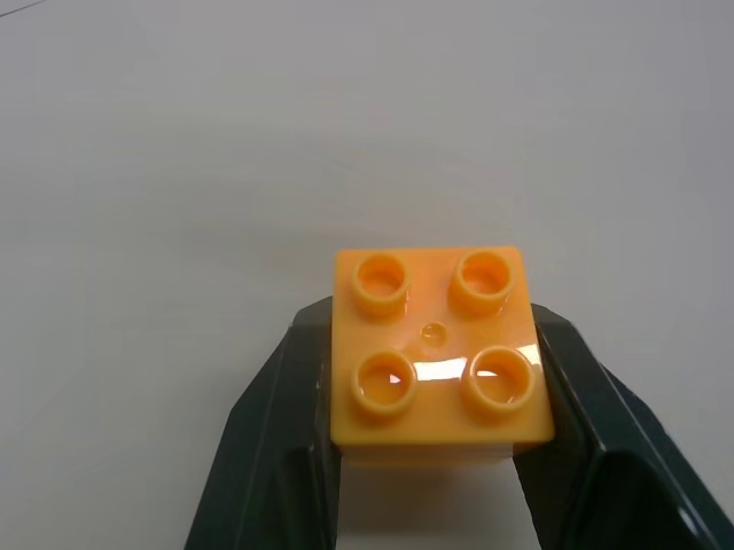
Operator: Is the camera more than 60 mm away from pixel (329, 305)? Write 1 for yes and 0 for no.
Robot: 1
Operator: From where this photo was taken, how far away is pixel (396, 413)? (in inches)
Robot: Roughly 2.6 in
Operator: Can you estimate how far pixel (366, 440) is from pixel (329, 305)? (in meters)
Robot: Roughly 0.027 m
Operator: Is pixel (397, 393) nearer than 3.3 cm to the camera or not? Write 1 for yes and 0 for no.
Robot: 0
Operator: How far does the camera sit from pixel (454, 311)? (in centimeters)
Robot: Roughly 7.5 cm
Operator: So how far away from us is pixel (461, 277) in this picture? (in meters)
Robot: Roughly 0.074 m
